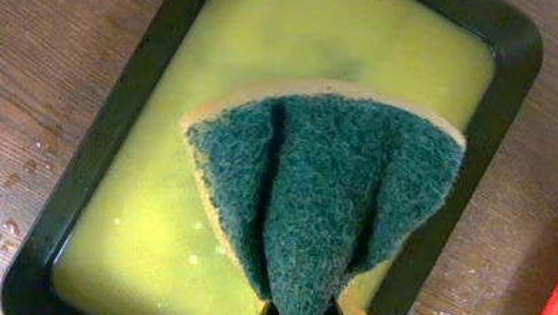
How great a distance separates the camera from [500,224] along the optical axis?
0.27 metres

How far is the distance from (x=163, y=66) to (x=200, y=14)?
1.50 inches

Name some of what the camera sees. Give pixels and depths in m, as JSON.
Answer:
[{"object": "green-faced sponge", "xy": [325, 183], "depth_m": 0.084}, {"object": "sponge tray", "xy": [149, 68], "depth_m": 0.245}]

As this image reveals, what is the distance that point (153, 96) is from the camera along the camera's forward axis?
263mm

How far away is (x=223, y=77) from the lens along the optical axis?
0.27 m

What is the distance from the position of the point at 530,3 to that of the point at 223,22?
0.20m

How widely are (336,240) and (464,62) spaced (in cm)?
22.7

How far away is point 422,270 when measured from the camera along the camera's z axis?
25.5 centimetres

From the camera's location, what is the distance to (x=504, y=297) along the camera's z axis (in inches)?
10.66

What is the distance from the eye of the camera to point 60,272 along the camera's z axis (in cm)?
25.9

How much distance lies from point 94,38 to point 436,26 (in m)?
0.21

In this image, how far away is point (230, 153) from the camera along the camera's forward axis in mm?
86

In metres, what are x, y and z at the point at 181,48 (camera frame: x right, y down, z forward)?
(-0.057, -0.064, 0.264)

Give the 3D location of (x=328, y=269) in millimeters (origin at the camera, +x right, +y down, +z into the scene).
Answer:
(9, 21, 81)

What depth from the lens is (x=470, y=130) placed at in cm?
26.7
